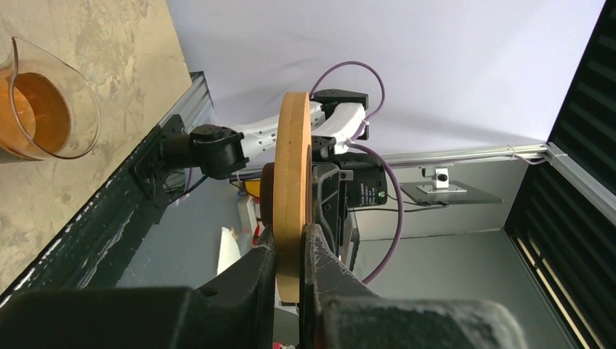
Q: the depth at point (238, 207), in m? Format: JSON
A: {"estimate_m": 0.988}
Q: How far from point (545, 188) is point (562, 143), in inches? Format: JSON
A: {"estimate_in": 20.1}
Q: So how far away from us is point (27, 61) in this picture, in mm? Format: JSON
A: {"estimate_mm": 203}
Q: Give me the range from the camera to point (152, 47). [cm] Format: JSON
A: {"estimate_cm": 57.7}
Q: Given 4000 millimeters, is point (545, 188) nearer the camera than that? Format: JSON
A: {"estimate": true}
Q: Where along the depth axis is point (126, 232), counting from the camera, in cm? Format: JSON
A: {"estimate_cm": 45.9}
